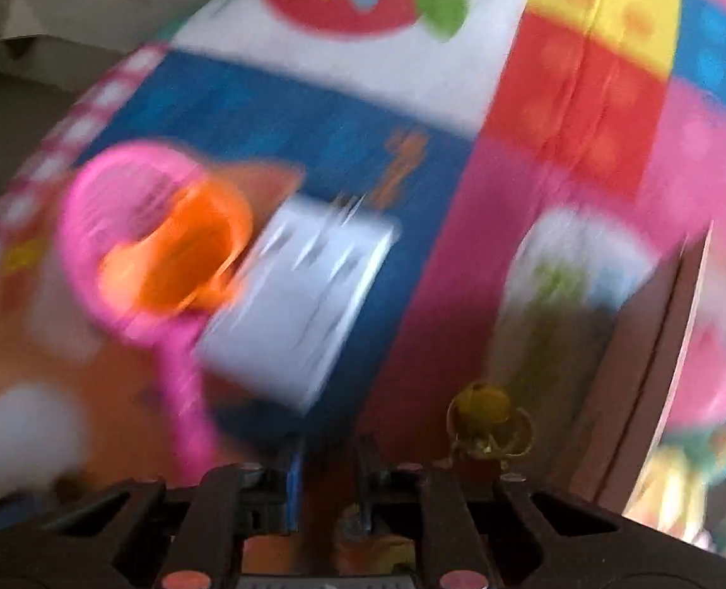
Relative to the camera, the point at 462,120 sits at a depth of 24.4 cm.
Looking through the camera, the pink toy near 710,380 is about 15.1 cm away.
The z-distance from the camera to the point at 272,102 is 24.5 cm.
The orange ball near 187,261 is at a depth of 16.9 cm.
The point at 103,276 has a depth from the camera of 14.7 cm.
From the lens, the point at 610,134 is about 23.3 cm away.
